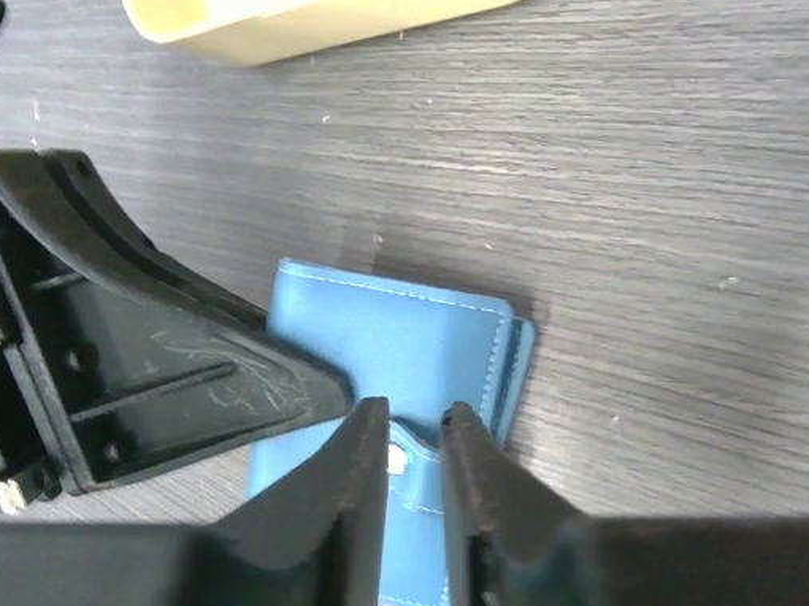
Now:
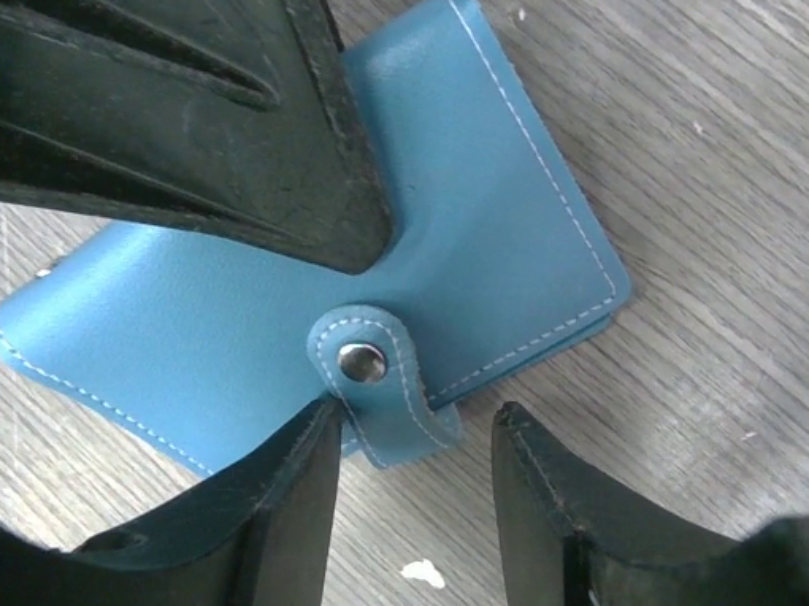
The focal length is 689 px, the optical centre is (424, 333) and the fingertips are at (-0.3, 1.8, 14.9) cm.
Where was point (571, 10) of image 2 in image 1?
[401, 223]
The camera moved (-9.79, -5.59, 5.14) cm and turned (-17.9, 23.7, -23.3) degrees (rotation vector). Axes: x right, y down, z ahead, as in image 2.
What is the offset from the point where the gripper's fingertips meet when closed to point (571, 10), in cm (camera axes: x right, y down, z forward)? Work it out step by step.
Match in image 1: (401, 223)
Lens distortion: small
Corrected for the turn = (401, 223) rotated by (17.9, -23.7, 23.3) degrees = (189, -104)
Shift in x = 189 − 571 = -382 px
Pixels from centre = 189 − 424 = -235 px
Depth = (focal length × move right − pixels from centre × move ahead) / shift = (689 × (-9.79) − (-235) × 5.14) / (-382) = (-6745.31 − (-1207.9)) / (-382) = -5537.41 / (-382) = 14.5 cm
Right of the camera = (x − centre x) × depth / focal length = (571 − 424) × 14.5 / 689 = 3.1 cm
Down from the camera = (y − centre y) × depth / focal length = (10 − 333) × 14.5 / 689 = -6.8 cm
Offset = (right, down, depth) − fingertips = (3.1, -6.8, 14.5) − (-0.3, 1.8, 14.9) = (3.4, -8.6, -0.4) cm
If I closed now, would that point be between the fingertips? no
